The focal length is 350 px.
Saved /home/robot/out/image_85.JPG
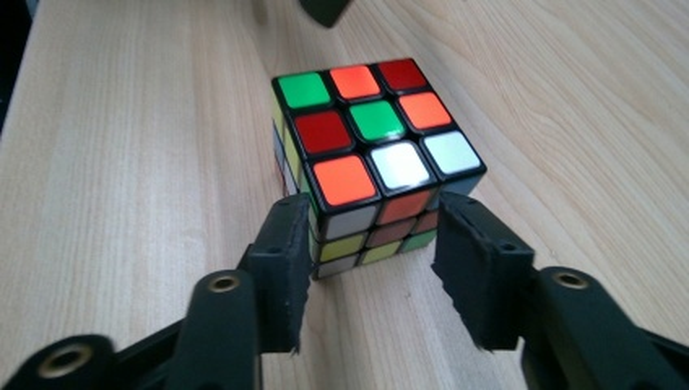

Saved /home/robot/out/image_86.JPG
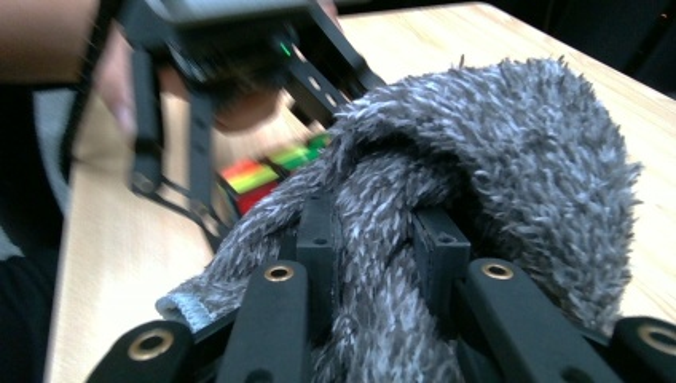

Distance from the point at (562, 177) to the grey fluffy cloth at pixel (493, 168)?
1.6 cm.

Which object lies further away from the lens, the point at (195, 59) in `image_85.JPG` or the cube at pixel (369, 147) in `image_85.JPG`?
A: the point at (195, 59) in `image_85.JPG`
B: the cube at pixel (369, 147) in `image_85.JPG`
A

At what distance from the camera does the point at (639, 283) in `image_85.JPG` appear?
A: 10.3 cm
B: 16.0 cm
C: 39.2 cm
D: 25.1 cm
B

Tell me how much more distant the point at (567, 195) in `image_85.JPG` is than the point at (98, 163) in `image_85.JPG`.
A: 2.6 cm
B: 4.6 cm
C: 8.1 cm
A

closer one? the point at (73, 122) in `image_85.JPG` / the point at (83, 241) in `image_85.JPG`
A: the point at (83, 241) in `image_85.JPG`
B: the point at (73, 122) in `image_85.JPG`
A

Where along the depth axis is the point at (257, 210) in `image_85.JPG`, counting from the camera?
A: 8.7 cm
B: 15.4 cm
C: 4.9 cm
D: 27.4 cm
B

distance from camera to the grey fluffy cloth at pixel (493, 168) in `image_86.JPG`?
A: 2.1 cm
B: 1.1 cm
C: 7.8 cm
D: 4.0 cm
C

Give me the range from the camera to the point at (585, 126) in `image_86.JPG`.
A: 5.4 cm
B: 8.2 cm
B

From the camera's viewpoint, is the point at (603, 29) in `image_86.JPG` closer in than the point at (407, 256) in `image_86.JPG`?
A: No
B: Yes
A

